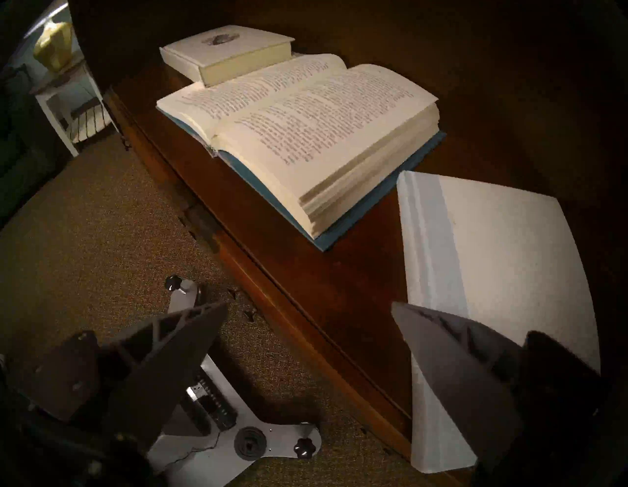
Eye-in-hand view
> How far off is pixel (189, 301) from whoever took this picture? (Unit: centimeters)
roughly 85.6 centimeters
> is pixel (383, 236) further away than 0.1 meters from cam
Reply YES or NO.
YES
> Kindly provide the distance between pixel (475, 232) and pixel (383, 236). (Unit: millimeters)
roughly 80 millimeters
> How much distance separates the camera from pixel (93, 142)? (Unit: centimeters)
roughly 146.3 centimeters
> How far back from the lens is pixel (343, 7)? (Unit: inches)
roughly 10.5 inches
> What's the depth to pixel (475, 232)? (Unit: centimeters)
roughly 19.5 centimeters
